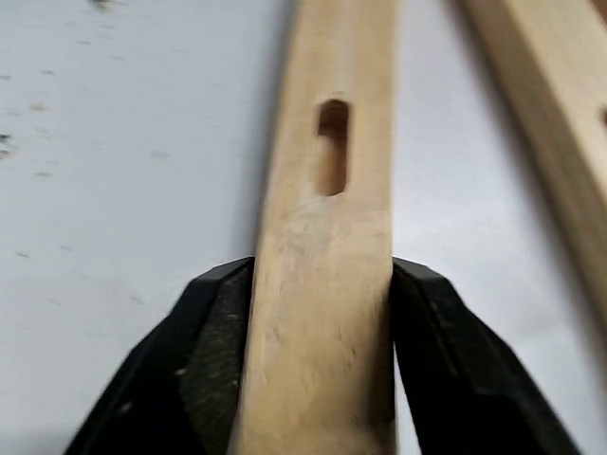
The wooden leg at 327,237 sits 9 centimetres from the camera.
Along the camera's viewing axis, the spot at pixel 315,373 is 7 centimetres out.
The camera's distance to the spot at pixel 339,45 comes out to 10 centimetres.
